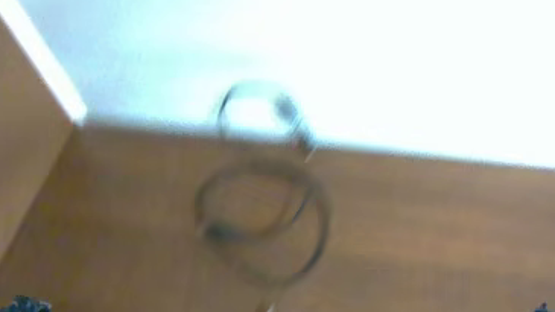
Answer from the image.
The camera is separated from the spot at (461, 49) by 19.1 inches.
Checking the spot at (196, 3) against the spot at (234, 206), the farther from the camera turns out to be the spot at (234, 206).
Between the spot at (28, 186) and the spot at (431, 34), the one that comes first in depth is the spot at (431, 34).
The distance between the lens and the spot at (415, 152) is 24.4 inches.
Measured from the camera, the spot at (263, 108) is 24.7 inches away.
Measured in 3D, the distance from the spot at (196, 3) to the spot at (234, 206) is 9.4 inches.
